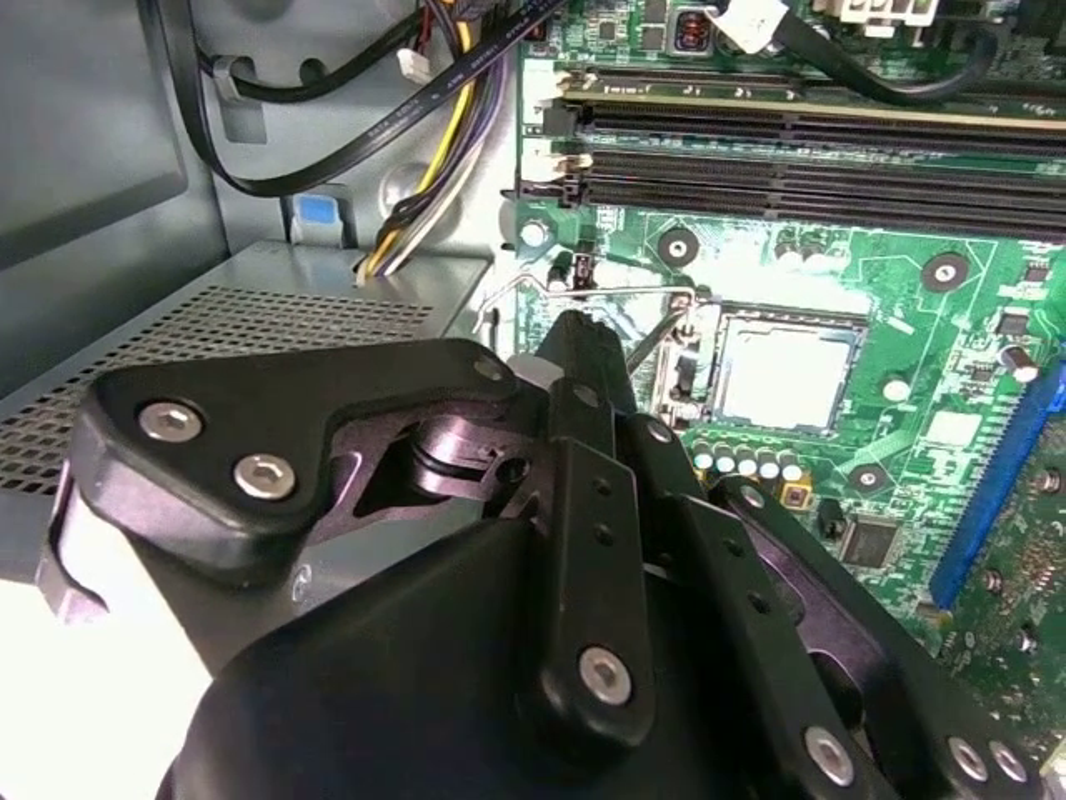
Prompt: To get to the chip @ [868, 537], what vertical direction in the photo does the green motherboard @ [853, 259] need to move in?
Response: down

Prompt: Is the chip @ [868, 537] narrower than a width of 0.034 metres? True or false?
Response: true

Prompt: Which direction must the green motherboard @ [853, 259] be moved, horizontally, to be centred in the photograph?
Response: left

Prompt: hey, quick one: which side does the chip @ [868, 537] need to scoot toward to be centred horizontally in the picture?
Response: left

